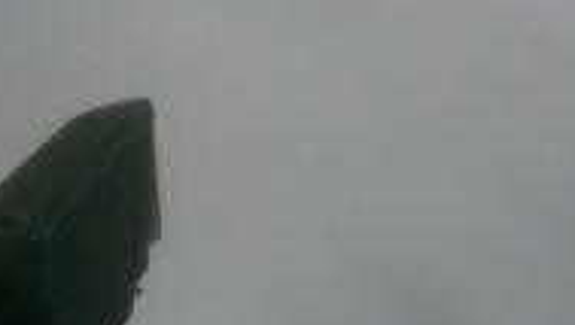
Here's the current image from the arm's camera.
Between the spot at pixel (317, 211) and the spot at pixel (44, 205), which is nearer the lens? The spot at pixel (44, 205), by the look of it.
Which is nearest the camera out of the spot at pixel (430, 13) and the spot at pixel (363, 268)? The spot at pixel (363, 268) is in front.
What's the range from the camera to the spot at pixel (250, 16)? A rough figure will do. It's about 12 inches away.
